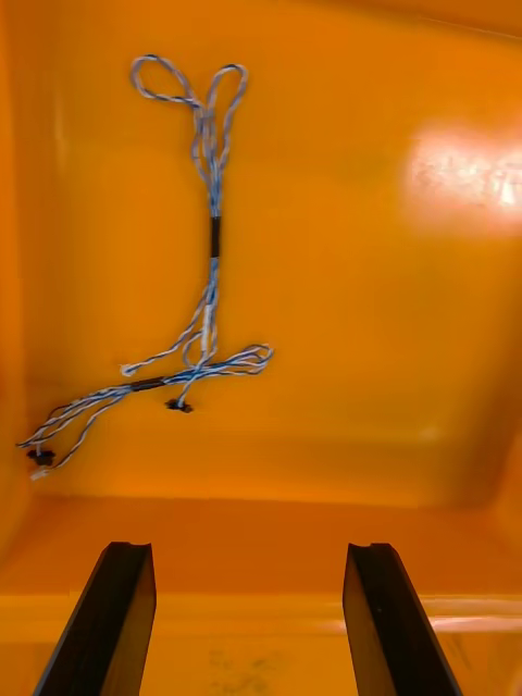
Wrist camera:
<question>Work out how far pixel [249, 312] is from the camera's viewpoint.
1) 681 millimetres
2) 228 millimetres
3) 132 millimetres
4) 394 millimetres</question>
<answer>2)</answer>
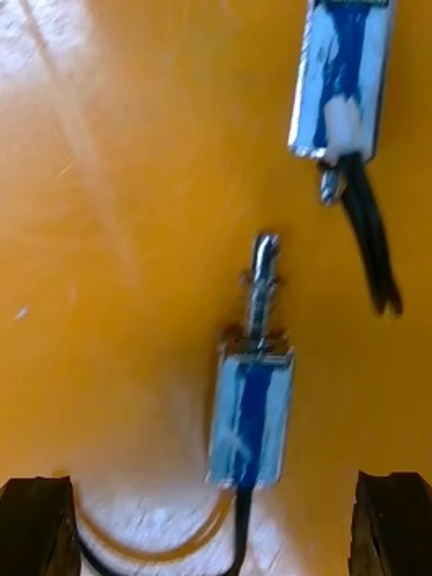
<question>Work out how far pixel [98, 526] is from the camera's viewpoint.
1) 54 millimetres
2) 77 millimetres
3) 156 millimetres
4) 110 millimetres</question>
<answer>3)</answer>
